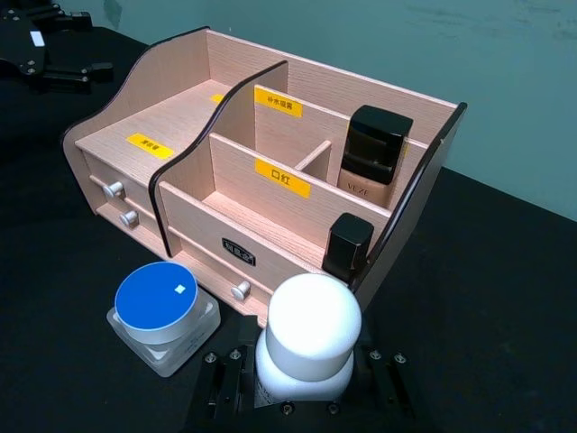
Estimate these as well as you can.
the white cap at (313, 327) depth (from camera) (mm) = 120
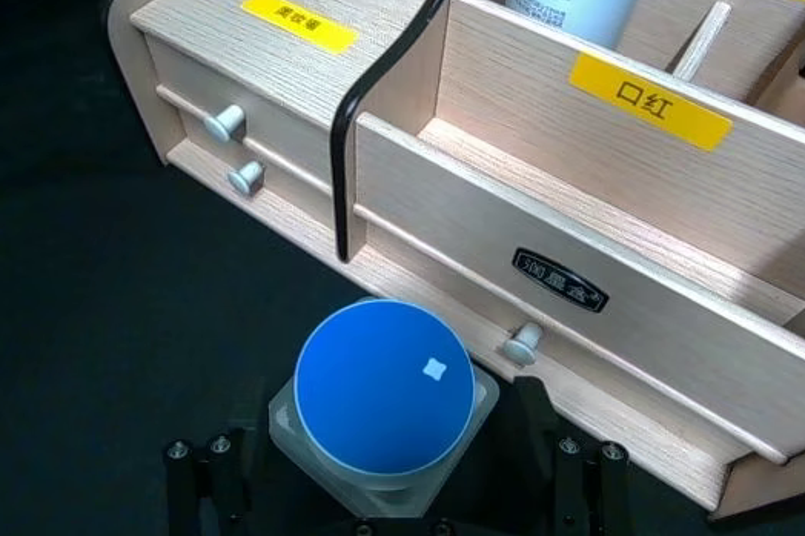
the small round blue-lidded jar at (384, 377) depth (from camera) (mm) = 179
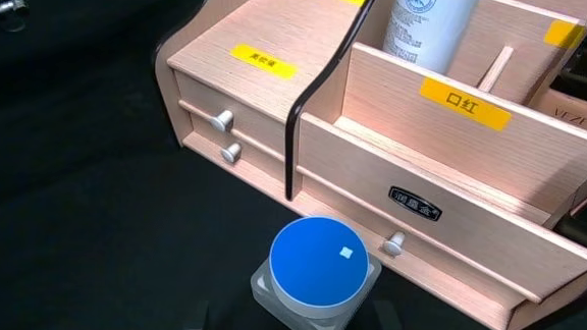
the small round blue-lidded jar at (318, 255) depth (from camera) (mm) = 218
